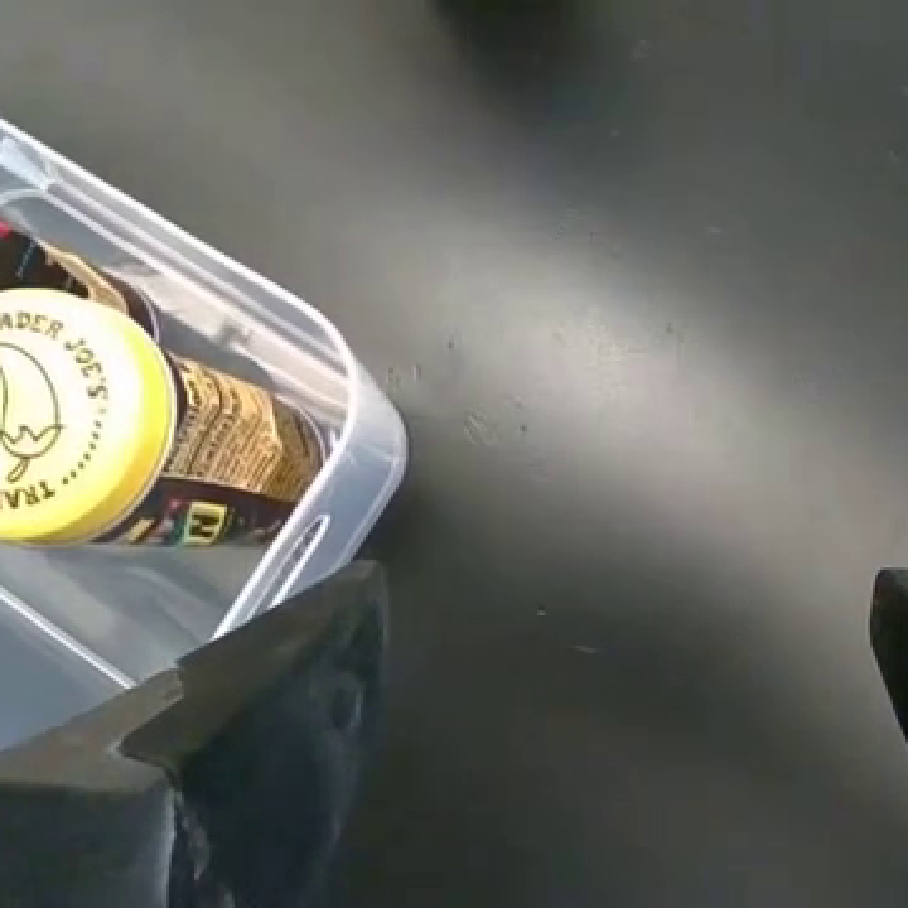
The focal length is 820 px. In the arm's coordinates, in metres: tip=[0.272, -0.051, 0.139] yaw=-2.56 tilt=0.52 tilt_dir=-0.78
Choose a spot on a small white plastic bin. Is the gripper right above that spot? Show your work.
Small white plastic bin: at (11, 631)
Going straight down, the gripper lands at: (647, 588)
Offset right in the image ~ -0.200 m
Offset up in the image ~ -0.015 m
Image right, in the arm's axes = (cos(yaw), sin(yaw)) = (cos(-2.56), sin(-2.56)) = (-0.836, -0.549)
Image up, in the arm's axes = (-sin(yaw), cos(yaw)) = (0.549, -0.836)
Move = offset right * image right + offset up * image up = -0.200 * (-0.836, -0.549) + (-0.015) * (0.549, -0.836) = (0.159, 0.122) m
Target = tip + move = (0.272, -0.051) + (0.159, 0.122) = (0.431, 0.071) m
Distance to move = sqrt(0.159**2 + 0.122**2) = 0.200 m
Lined up (within 0.02 m)? 0.200 >= 0.02, so no
